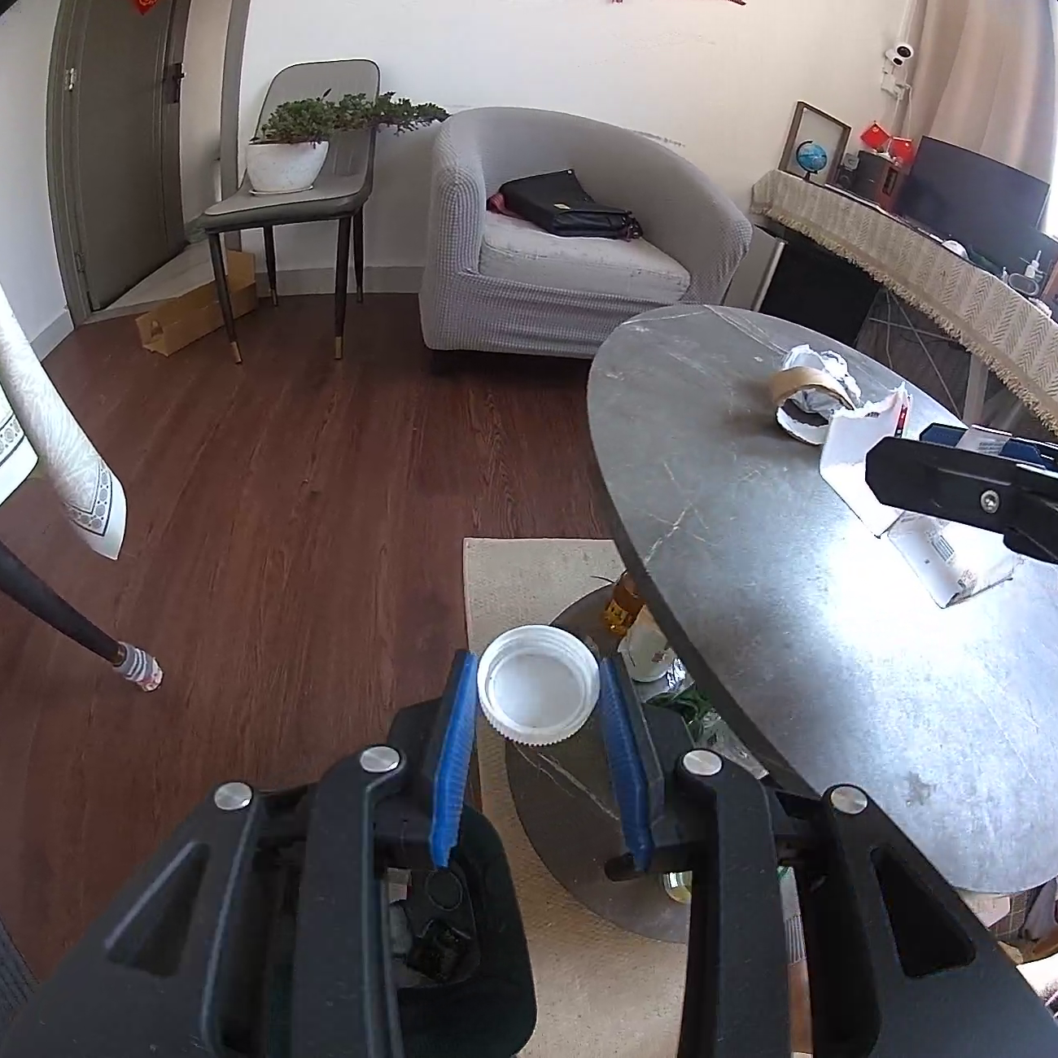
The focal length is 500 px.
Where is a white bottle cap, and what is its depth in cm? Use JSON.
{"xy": [537, 679], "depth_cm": 12.6}
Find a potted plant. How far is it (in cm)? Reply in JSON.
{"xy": [290, 155], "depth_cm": 81.0}
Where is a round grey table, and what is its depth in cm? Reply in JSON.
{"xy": [786, 651], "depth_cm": 15.4}
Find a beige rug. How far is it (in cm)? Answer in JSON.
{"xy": [533, 570], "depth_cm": 82.2}
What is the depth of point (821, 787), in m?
0.121
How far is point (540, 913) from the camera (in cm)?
47.3
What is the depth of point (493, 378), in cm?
119.5
